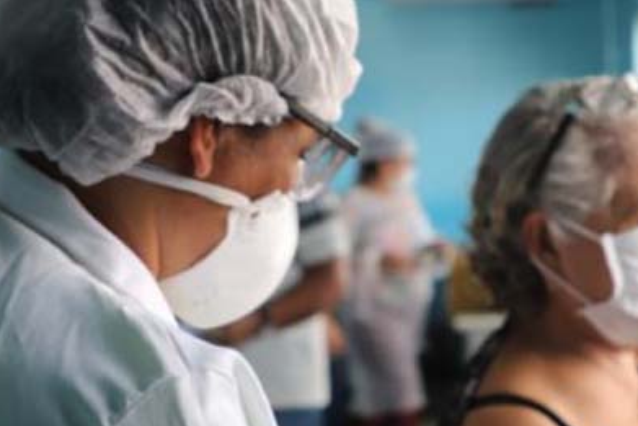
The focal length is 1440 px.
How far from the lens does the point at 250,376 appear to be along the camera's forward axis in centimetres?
86

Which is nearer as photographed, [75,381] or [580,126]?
[75,381]

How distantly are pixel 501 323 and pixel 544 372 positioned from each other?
0.53 feet

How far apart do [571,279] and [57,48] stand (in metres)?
0.67

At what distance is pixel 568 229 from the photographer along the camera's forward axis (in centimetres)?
141

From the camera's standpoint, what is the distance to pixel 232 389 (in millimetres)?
820

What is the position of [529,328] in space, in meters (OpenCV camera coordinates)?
(0.21, 0.12, 1.44)

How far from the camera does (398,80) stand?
9.08m

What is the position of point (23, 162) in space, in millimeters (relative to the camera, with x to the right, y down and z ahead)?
(-195, -33, 970)

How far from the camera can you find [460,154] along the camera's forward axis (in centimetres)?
906

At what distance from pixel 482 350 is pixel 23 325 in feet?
2.40

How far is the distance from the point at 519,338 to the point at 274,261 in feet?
1.19

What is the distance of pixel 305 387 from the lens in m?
3.69

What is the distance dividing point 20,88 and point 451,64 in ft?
27.0

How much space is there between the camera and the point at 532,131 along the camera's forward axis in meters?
1.41

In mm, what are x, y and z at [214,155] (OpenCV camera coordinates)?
(-71, -38, 987)

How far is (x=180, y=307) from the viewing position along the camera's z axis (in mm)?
1123

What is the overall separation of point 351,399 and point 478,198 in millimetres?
4308

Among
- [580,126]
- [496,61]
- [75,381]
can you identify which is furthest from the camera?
[496,61]

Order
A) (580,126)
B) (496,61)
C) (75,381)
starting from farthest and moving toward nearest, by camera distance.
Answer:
(496,61) → (580,126) → (75,381)

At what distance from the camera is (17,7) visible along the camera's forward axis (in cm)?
94

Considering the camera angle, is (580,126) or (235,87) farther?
(580,126)
